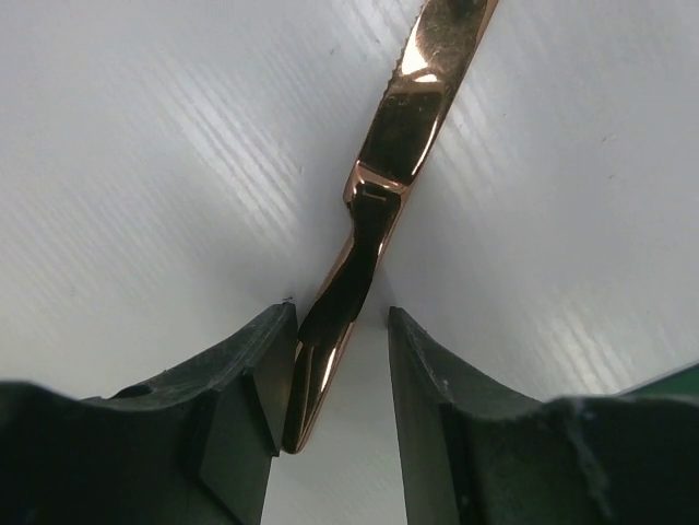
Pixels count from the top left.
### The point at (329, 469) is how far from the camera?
176 millimetres

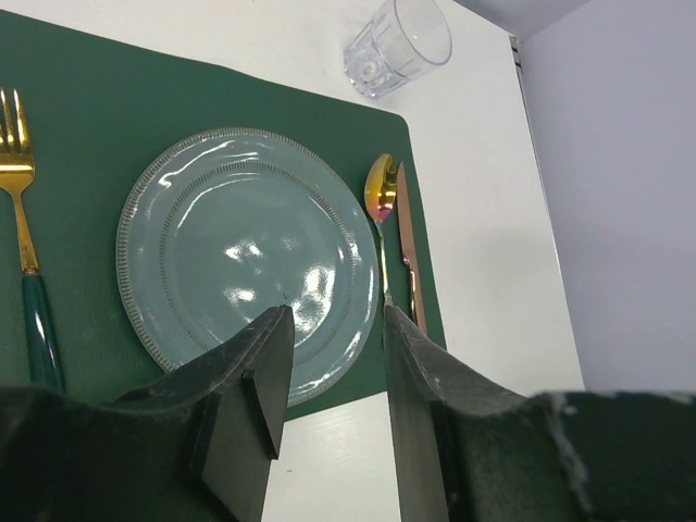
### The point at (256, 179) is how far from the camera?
351 millimetres

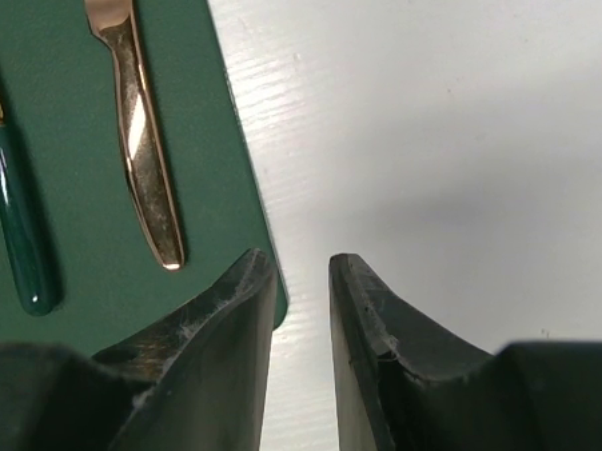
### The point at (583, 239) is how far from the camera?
220 millimetres

